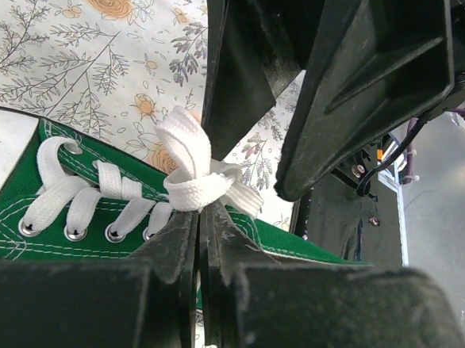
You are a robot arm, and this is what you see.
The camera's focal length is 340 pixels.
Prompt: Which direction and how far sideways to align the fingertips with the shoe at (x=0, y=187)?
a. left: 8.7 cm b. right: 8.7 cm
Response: a

